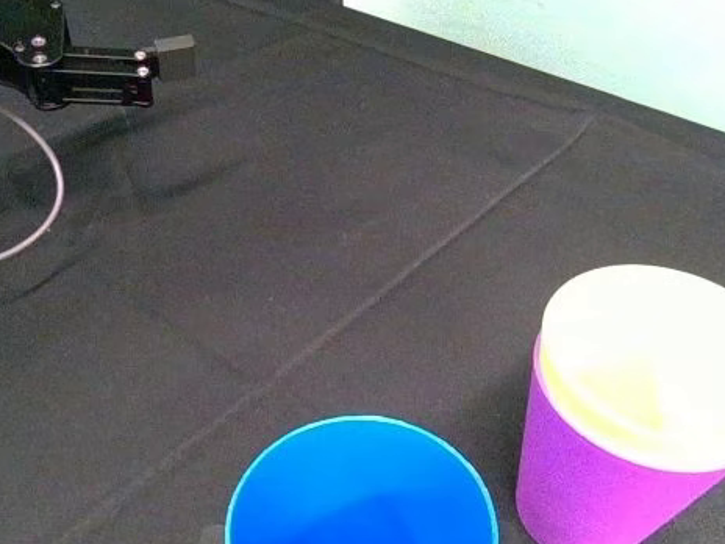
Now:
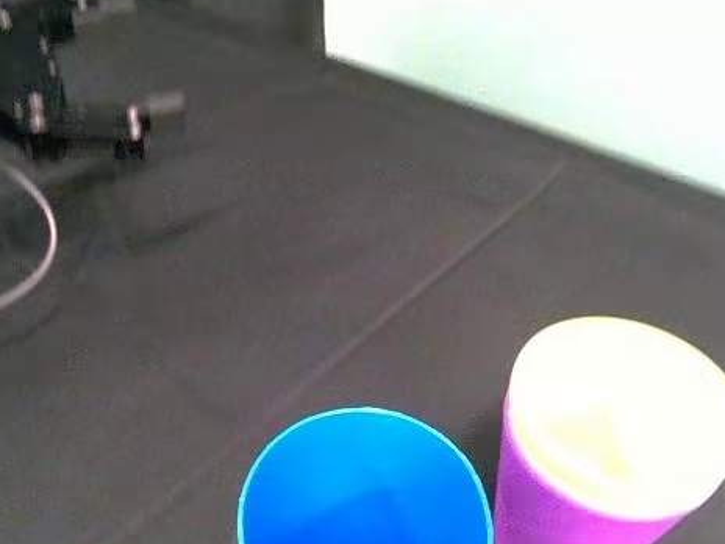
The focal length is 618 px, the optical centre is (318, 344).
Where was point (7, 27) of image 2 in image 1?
out of view
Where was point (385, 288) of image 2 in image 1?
[404, 243]
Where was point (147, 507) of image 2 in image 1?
[156, 463]
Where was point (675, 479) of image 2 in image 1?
[724, 430]
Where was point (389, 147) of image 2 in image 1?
[409, 101]
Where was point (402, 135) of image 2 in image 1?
[423, 88]
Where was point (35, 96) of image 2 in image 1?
[37, 33]
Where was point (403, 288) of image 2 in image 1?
[423, 243]
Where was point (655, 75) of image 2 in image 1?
[691, 28]
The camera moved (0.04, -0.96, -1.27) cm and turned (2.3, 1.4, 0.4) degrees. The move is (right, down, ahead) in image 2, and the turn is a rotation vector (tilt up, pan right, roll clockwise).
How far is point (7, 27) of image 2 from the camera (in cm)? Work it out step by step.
Match in image 1: out of view, so can't triangulate
Depth ≈ 29.5 cm
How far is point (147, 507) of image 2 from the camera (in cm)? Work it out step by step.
Match in image 1: (156, 463)
Lens distortion: small
Without the rotation = (156, 463) rotated by (-2.3, -1.4, -0.4) degrees = (139, 491)
Shift in y = 491 - 507 = -16 px
Pixels from centre = 491 - 344 = 147 px
Depth = (focal length * move down - pixels from centre * move ahead) / shift = (618 * (-0.96) - 147 * (-1.27)) / (-16) = (-593.28 - (-186.69)) / (-16) = -406.59 / (-16) = 25.4 cm
